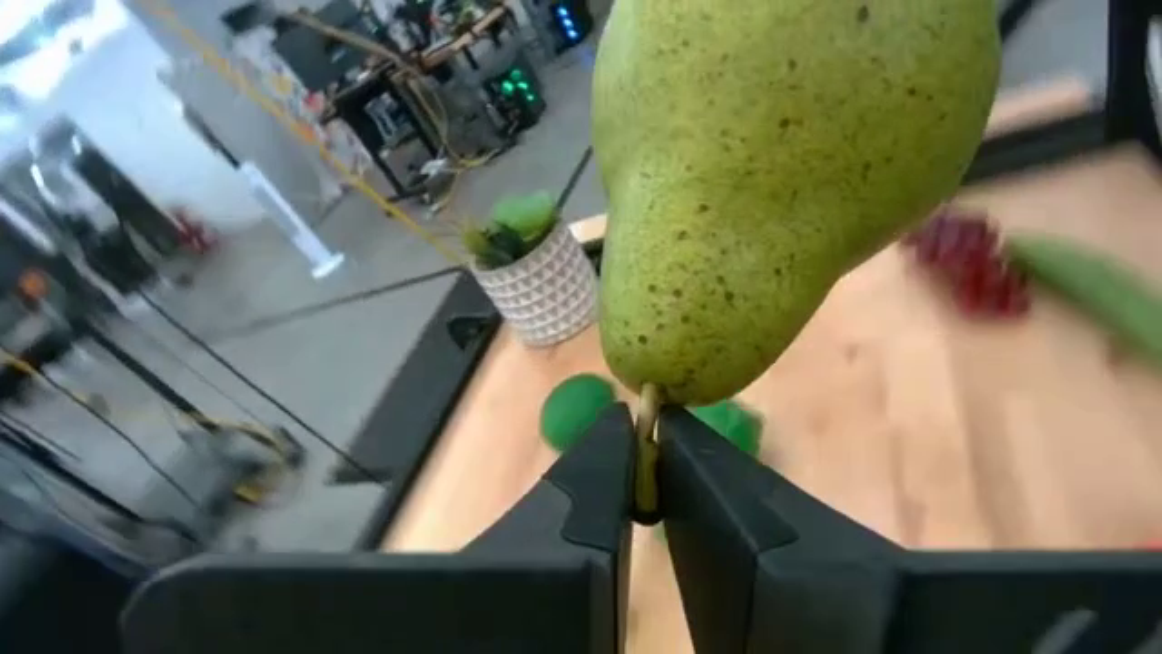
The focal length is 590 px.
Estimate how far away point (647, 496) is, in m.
0.099
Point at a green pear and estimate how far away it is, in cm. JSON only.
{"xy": [792, 109], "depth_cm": 9.3}
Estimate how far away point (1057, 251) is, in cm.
45.8
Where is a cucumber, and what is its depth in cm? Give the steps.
Position in the image: (1095, 282)
Edge pixels: (1081, 307), (1114, 260)
Size in the image = sqrt((1114 - 1081)^2 + (307 - 260)^2) = 57 px
Physical size: about 4.2 cm
Distance = focal length * physical size / size in the image = 590 * 4.2 / 57 = 43.5 cm
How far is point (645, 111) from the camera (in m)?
0.102
